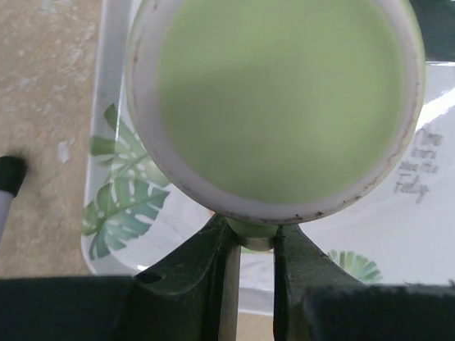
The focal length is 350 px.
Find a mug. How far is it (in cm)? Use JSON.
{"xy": [275, 74], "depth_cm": 7.1}
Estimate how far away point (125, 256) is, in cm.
27.5
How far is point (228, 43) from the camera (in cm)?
7.0
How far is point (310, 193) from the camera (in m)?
0.08
